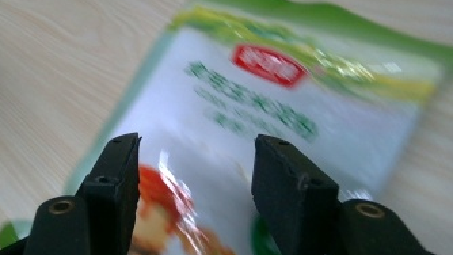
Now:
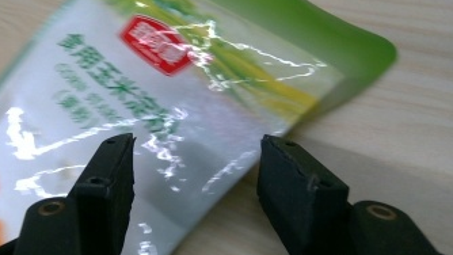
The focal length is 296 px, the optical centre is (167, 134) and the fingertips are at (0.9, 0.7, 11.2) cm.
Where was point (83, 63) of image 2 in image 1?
[216, 85]
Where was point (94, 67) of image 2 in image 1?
[226, 88]
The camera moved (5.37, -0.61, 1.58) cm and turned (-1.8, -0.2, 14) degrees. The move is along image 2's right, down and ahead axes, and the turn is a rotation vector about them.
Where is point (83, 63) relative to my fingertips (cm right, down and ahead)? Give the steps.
In image 1: (216, 85)
Lens distortion: small
Corrected for the turn = (216, 85) rotated by (1.8, 0.2, -14) degrees = (203, 65)
Disparity in x = 203 - 83 = 120 px
Pixels from centre = 203 - 167 = 36 px
Depth = (focal length * move right - pixels from centre * move ahead) / disparity = (296 * 5.37 - 36 * 1.58) / 120 = (1589.52 - 56.88) / 120 = 1532.64 / 120 = 12.8 cm
Right of the camera = (x - centre x) * depth / focal length = (83 - 167) * 12.8 / 296 = -3.6 cm
Down from the camera = (y - centre y) * depth / focal length = (63 - 134) * 12.8 / 296 = -3.1 cm
From the fingertips = (right, down, depth) - fingertips = (-3.6, -3.1, 12.8) - (0.9, 0.7, 11.2) = (-4.5, -3.8, 1.6) cm
Between the fingers? no
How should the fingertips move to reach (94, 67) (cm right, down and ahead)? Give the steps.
In image 1: (226, 88)
Lens distortion: small
Corrected for the turn = (226, 88) rotated by (1.8, 0.2, -14) degrees = (213, 65)
Disparity in x = 213 - 94 = 119 px
Pixels from centre = 213 - 167 = 46 px
Depth = (focal length * move right - pixels from centre * move ahead) / disparity = (296 * 5.37 - 46 * 1.58) / 119 = (1589.52 - 72.68) / 119 = 1516.84 / 119 = 12.7 cm
Right of the camera = (x - centre x) * depth / focal length = (94 - 167) * 12.7 / 296 = -3.1 cm
Down from the camera = (y - centre y) * depth / focal length = (67 - 134) * 12.7 / 296 = -2.9 cm
From the fingertips = (right, down, depth) - fingertips = (-3.1, -2.9, 12.7) - (0.9, 0.7, 11.2) = (-4.0, -3.6, 1.5) cm
Between the fingers? no
